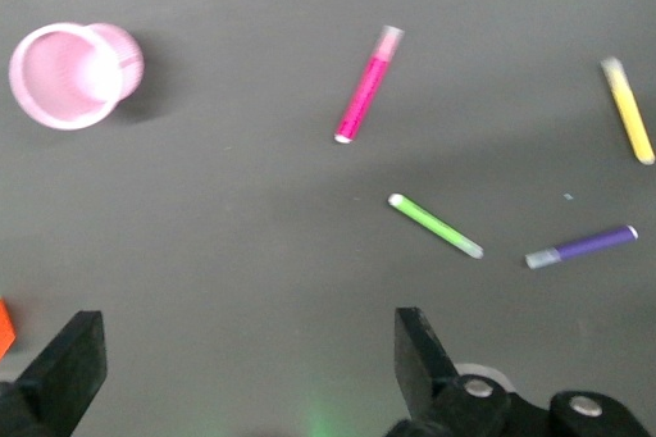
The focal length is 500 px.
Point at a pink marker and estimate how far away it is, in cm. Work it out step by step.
Pixel: (379, 59)
Edge pixels: (342, 142), (394, 28)
Size in pixels = sqrt((394 - 342)^2 + (142 - 28)^2) = 125 px
Real size ≈ 13.3 cm
Depth = focal length * real size / size in pixels = 500 * 13.3 / 125 = 53.2 cm
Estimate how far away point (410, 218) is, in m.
0.585
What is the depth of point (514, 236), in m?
0.599
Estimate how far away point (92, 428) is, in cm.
65.0
